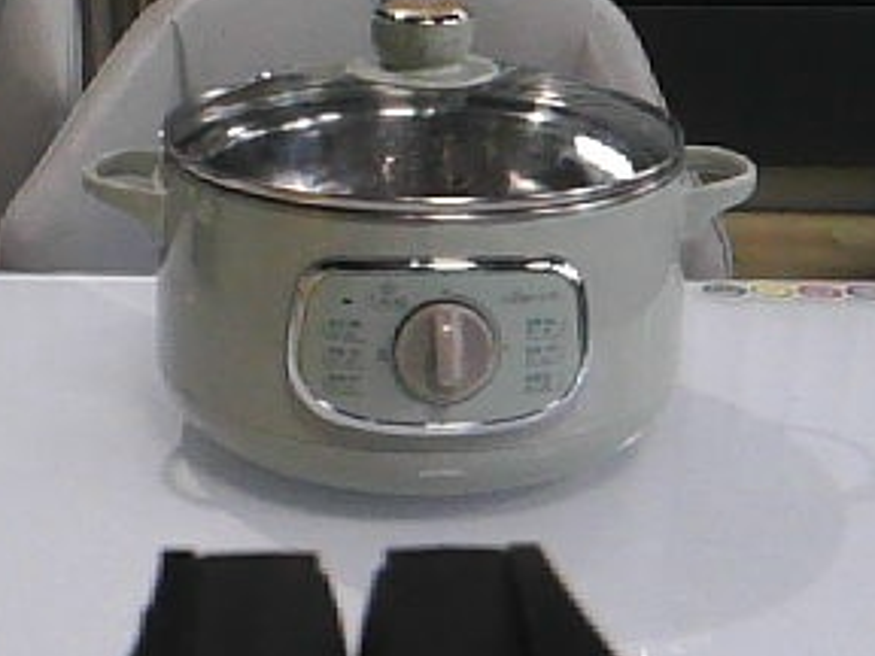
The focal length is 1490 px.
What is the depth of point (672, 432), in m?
0.716
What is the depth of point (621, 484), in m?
0.666
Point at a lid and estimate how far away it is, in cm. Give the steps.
Pixel: (439, 132)
Edge pixels: (174, 110), (660, 110)
Apparent size = 660 - 174 = 486 px
Actual size: about 22.4 cm
Distance from the camera = focal length * actual size / apparent size = 1490 * 22.4 / 486 = 68.7 cm
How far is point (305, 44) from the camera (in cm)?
106.3
